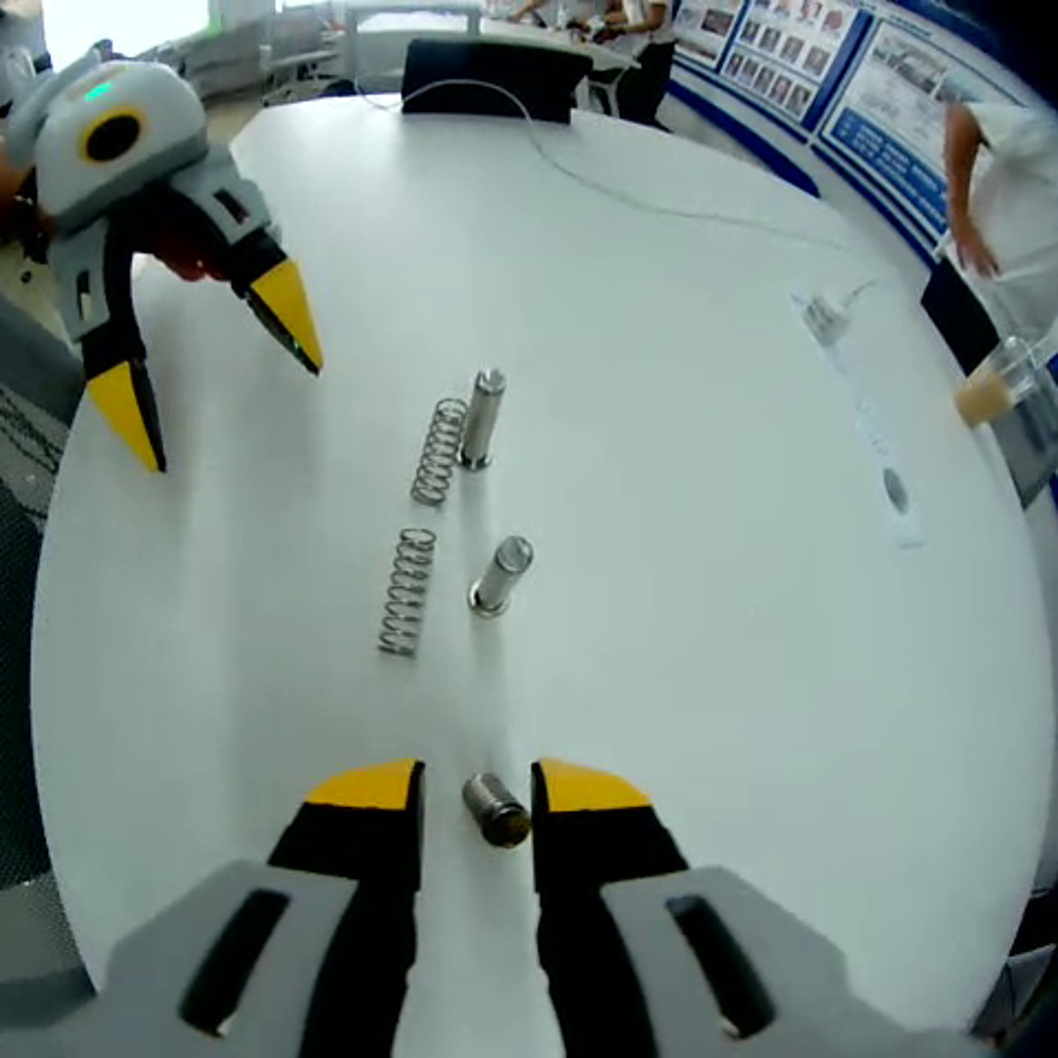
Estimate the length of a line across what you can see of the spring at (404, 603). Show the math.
Physical size: about 5.4 cm
Endpoints: (396, 652), (418, 529)
Apparent size = sqrt((418 - 396)^2 + (652 - 529)^2) = 125 px
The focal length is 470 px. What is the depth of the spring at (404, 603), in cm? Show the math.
Depth = focal length * physical size / apparent size = 470 * 5.4 / 125 = 20.3 cm
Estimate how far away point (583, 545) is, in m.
0.211
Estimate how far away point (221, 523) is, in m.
0.191
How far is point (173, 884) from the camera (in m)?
0.130
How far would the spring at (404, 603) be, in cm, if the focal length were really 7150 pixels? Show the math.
Depth = focal length * physical size / apparent size = 7150 * 5.4 / 125 = 308.9 cm
